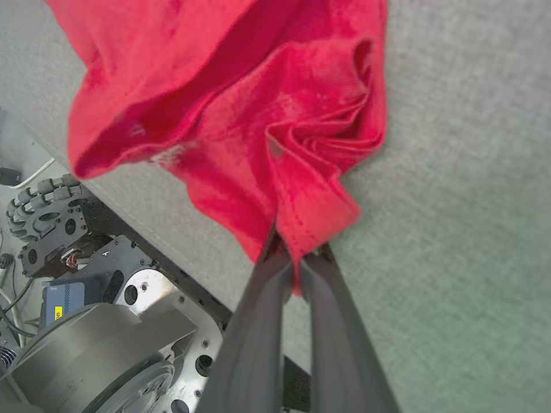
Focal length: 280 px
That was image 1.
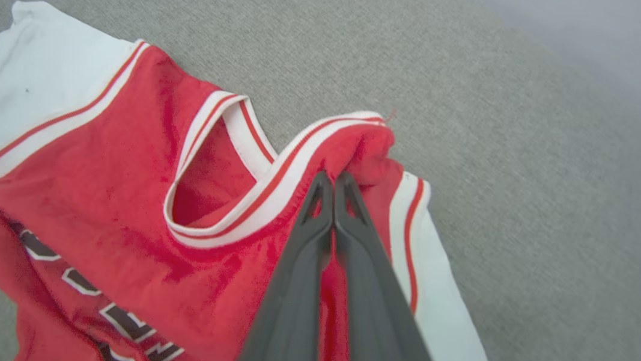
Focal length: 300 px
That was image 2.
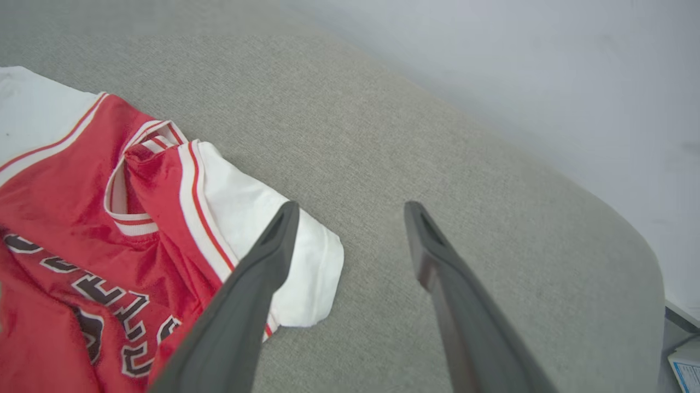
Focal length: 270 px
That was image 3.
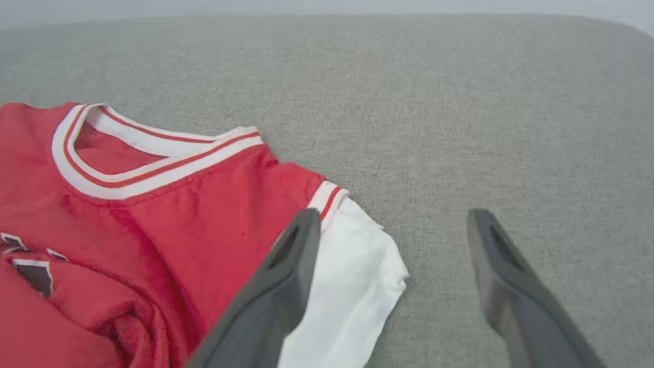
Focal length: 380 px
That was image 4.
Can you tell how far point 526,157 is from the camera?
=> 23.9 centimetres.
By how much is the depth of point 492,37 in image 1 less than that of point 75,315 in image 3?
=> 8.7 centimetres.
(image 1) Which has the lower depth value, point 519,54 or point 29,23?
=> Point 519,54.
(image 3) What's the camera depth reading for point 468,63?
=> 43.6 centimetres.
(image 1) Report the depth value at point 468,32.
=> 8.3 centimetres.
